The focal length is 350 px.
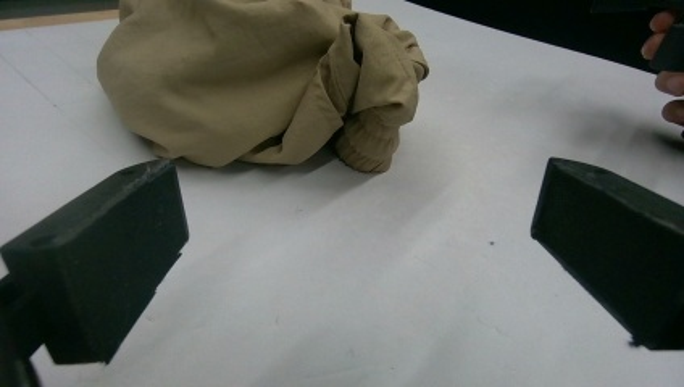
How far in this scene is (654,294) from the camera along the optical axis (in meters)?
0.062

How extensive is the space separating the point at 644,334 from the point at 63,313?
9.6cm

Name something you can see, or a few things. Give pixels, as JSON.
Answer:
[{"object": "garment", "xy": [257, 79]}]

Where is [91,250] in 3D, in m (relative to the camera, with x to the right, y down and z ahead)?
(-0.037, 0.009, 0.051)

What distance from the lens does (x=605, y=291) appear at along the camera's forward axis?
6.9cm

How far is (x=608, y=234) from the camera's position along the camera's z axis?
69 millimetres

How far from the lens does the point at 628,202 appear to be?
2.57 inches

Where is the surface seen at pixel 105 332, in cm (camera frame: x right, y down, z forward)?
(-3.6, 2.1, 5.3)

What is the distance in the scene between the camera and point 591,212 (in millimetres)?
71

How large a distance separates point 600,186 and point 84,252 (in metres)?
0.092

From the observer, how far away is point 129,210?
0.196ft

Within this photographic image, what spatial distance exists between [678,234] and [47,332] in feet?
0.322

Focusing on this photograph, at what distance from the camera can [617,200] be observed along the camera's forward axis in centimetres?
6.6

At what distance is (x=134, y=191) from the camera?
6.2 centimetres
